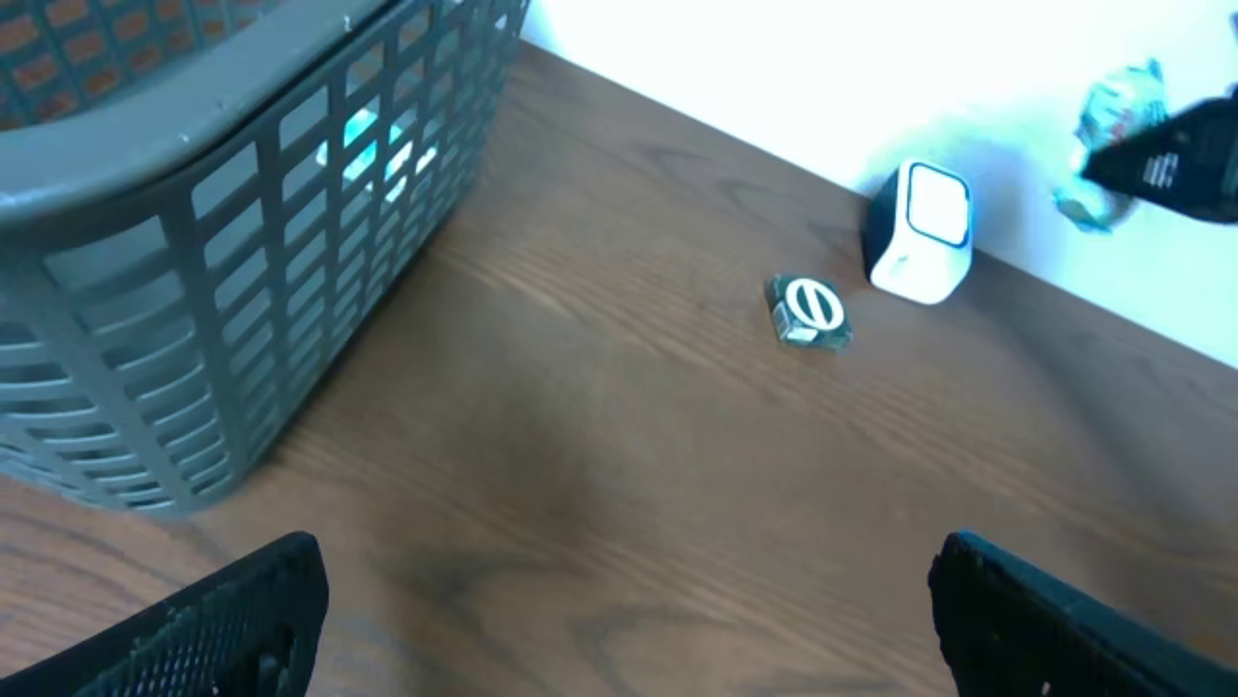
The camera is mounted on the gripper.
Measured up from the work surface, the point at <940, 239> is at six centimetres.
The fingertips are twenty-nine centimetres off the work surface.
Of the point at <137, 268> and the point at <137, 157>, the point at <137, 268> is lower.
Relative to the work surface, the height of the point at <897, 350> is zero centimetres.
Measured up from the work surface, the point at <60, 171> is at twenty-six centimetres.
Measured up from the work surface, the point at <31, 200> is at twenty-six centimetres.
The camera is thirty-eight centimetres above the work surface.
